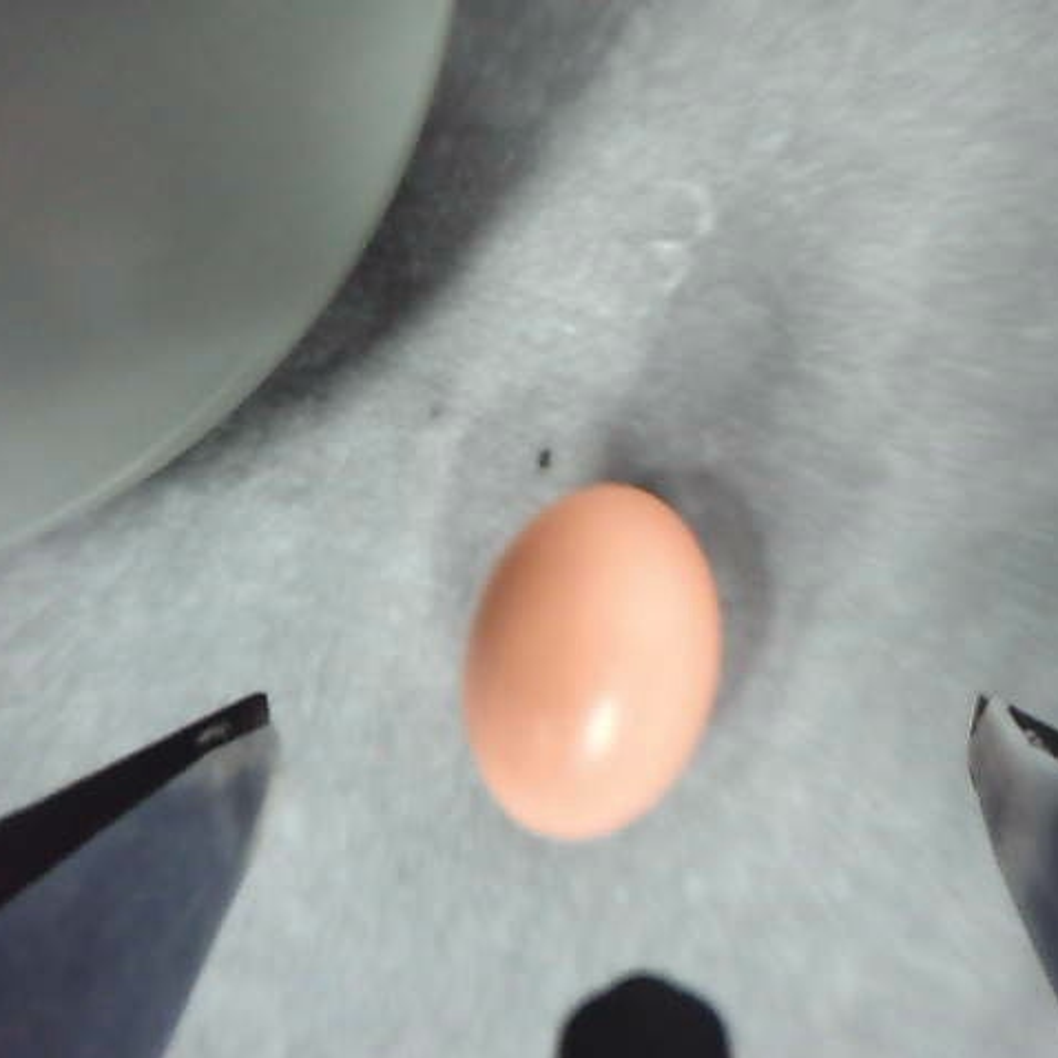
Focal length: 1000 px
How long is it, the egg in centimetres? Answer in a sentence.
It's 5.9 cm long.
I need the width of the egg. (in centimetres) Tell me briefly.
Maybe 4.2 cm.
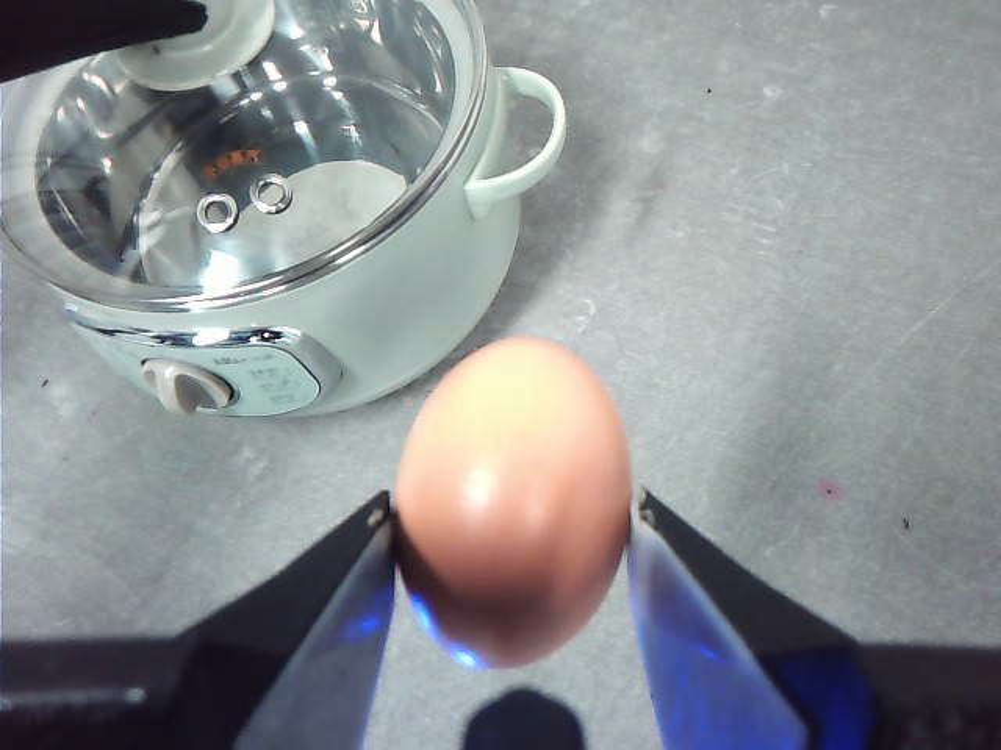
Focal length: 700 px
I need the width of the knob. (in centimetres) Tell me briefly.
Maybe 3.7 cm.
